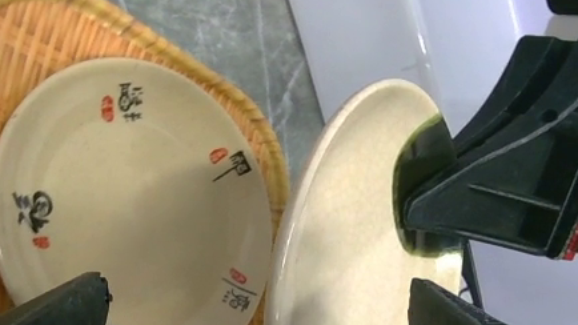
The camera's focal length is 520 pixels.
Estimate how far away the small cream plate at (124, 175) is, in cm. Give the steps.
Actual span ≈ 14.8 cm
Edges: (14, 112), (249, 319)
Apparent span = √((249 − 14)² + (319 − 112)²) = 313 px
Depth = focal length × actual span / apparent span = 520 × 14.8 / 313 = 24.6 cm
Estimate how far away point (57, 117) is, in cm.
22.2
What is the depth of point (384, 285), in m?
0.225
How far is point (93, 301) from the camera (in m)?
0.137
